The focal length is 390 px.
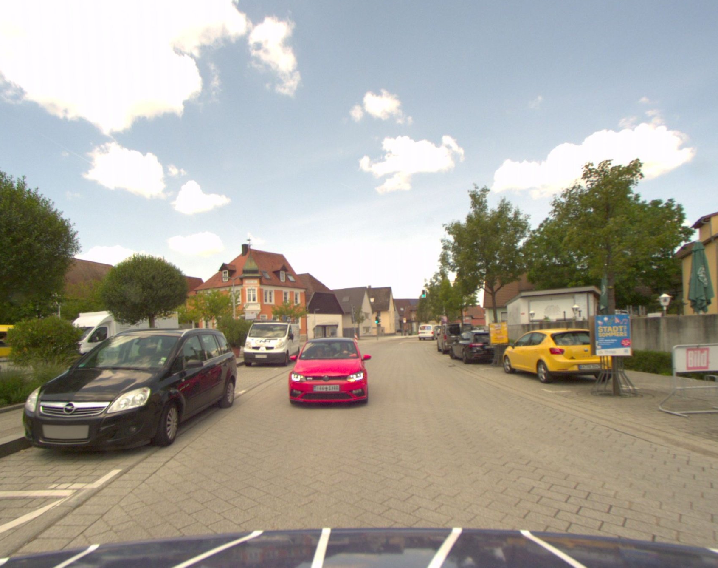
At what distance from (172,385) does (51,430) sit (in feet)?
4.88

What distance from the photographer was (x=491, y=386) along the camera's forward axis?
37.2ft

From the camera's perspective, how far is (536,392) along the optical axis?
1003 cm

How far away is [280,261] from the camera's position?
187 feet

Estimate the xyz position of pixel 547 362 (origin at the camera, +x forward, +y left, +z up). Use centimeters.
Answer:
(1029, -482, -207)

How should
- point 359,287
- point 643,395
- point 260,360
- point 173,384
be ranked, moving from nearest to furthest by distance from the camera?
point 173,384 → point 643,395 → point 260,360 → point 359,287

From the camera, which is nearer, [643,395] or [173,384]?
[173,384]

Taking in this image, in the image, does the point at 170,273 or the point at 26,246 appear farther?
the point at 170,273

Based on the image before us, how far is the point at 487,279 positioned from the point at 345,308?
181 feet

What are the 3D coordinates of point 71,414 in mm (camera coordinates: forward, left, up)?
(3986, 3282, -1471)

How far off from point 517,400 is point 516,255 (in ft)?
23.4

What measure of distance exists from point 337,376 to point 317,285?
52.0 meters

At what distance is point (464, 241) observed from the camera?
15.5m

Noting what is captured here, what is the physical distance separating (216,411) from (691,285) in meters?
16.4

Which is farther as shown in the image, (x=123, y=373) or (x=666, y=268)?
(x=666, y=268)

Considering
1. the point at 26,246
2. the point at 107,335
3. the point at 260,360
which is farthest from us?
the point at 107,335

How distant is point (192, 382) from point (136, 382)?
1018 mm

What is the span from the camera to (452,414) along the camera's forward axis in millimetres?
7589

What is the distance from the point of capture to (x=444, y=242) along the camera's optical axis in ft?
55.0

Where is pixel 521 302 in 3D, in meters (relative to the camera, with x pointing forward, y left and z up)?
(24.62, -9.75, -1.25)

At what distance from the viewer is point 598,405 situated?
822cm

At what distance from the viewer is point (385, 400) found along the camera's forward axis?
9118 millimetres

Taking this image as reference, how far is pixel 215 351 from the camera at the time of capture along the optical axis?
23.8ft
